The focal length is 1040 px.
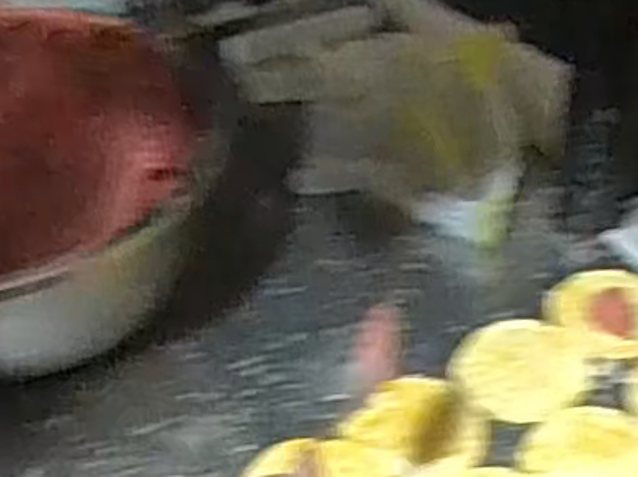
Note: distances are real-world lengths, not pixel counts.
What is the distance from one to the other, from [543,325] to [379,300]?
0.113 metres

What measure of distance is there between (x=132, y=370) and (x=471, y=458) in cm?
22.7

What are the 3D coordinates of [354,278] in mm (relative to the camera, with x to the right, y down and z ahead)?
(25, 28, 714)

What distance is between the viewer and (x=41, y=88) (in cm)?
64.2

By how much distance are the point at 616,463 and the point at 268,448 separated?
0.210 m

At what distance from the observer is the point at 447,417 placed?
25.27 inches

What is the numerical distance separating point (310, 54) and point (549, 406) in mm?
394

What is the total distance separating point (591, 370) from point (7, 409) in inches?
14.64

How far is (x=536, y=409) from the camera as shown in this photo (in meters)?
0.641

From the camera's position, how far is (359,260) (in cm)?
72.3

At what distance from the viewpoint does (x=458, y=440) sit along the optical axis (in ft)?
2.056

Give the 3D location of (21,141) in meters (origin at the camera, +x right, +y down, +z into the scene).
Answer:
(-0.167, -0.053, 0.627)

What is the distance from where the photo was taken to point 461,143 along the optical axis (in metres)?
0.787

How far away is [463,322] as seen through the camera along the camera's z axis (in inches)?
27.73

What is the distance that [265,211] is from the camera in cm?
82.3

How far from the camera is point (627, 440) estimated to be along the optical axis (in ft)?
2.011

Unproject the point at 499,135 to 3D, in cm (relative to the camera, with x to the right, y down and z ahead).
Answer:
(13.7, -7.8, 78.4)
